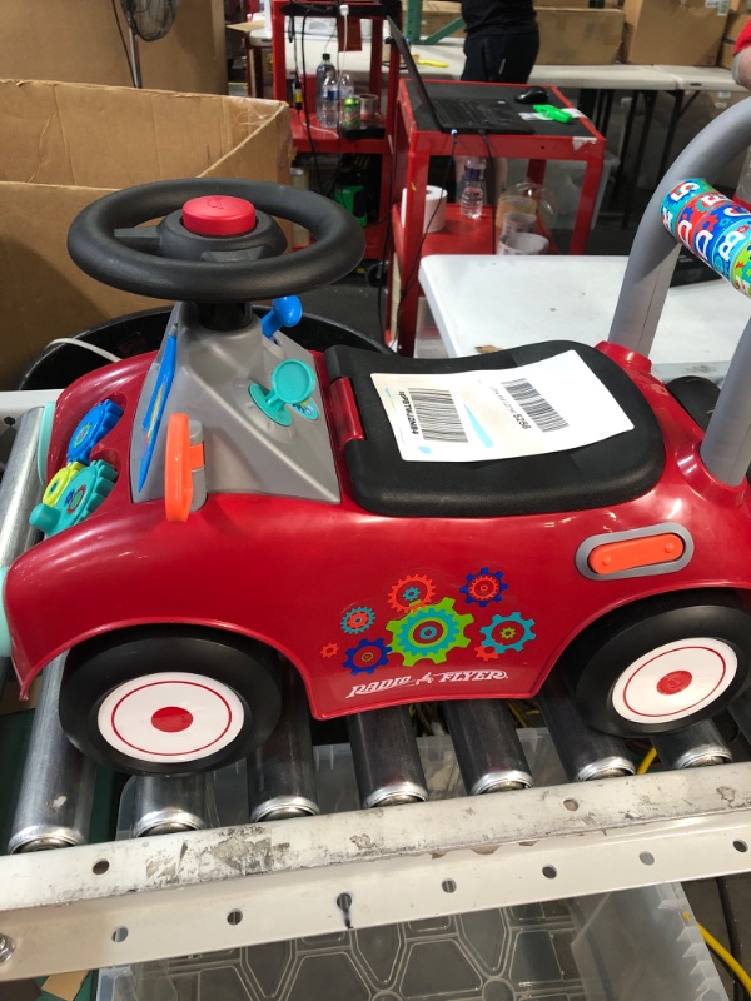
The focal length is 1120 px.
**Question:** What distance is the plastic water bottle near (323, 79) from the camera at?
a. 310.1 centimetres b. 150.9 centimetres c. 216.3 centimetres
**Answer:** a.

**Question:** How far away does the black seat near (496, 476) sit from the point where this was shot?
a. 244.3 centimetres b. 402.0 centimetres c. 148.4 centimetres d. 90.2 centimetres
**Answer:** d.

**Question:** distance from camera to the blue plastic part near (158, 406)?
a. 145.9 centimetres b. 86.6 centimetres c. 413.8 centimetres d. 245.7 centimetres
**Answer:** b.

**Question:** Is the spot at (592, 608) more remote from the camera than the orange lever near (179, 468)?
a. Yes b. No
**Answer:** a.

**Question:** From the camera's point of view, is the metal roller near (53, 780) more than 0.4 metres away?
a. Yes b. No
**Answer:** a.

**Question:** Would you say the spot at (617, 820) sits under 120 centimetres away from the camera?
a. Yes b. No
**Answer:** a.

